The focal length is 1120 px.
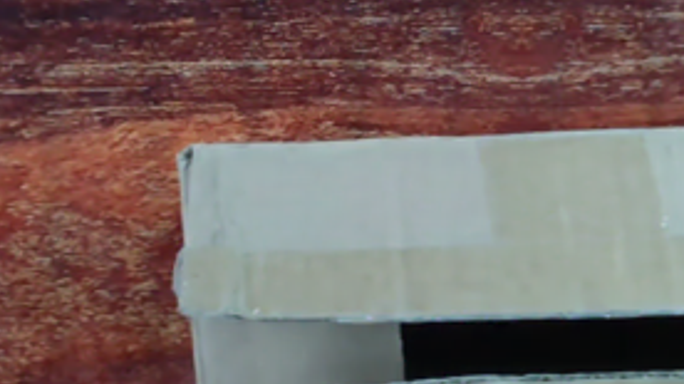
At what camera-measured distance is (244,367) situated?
0.982 feet

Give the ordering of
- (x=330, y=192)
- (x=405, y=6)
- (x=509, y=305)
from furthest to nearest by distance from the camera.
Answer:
1. (x=405, y=6)
2. (x=330, y=192)
3. (x=509, y=305)

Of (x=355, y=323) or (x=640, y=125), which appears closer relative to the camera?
(x=355, y=323)

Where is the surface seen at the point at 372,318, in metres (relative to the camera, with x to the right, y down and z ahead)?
(0.008, 0.031, 0.273)

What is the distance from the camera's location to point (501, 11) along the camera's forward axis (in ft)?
1.46

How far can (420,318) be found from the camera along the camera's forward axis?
275mm

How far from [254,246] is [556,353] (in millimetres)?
99

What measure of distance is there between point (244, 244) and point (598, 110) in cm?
21.0

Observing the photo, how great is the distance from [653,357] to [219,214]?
131 mm

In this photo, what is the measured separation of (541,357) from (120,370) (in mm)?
194

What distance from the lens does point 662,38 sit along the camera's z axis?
0.45 metres

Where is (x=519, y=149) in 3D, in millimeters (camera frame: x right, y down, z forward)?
(48, -11, 303)

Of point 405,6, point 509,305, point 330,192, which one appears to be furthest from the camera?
point 405,6

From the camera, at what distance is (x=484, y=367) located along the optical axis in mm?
321

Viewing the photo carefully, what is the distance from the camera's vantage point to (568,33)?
0.45 m

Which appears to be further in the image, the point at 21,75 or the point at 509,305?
the point at 21,75

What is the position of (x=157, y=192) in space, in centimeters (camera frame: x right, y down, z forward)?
(-7.4, 0.0, 44.8)

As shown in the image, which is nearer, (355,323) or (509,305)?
(509,305)

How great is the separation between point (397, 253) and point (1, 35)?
0.767 feet

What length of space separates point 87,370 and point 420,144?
0.21 meters

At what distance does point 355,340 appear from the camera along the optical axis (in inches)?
11.81

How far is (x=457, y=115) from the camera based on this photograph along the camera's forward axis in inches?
17.58

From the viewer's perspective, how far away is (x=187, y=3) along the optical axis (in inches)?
17.58
